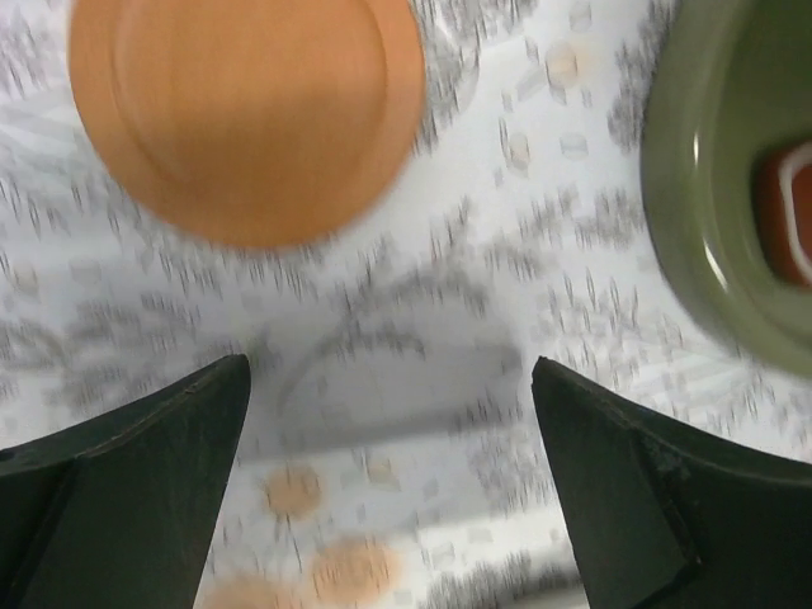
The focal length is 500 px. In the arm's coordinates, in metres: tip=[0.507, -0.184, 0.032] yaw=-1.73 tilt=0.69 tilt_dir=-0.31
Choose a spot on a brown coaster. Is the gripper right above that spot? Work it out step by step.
Brown coaster: at (258, 121)
Going straight down, the gripper lands at: (388, 361)
Gap right in the image: about -0.036 m
Gap up in the image: about 0.070 m
Image right, in the arm's axes = (cos(yaw), sin(yaw)) = (cos(-1.73), sin(-1.73)) = (-0.159, -0.987)
Image up, in the arm's axes = (-sin(yaw), cos(yaw)) = (0.987, -0.159)
Move = gap right * image right + gap up * image up = -0.036 * (-0.159, -0.987) + 0.070 * (0.987, -0.159) = (0.075, 0.024) m
Goal = tip + move = (0.507, -0.184) + (0.075, 0.024) = (0.582, -0.160) m
Length of the move = sqrt(0.075^2 + 0.024^2) = 0.079 m
Lined up (within 0.02 m)? 0.079 >= 0.02, so no
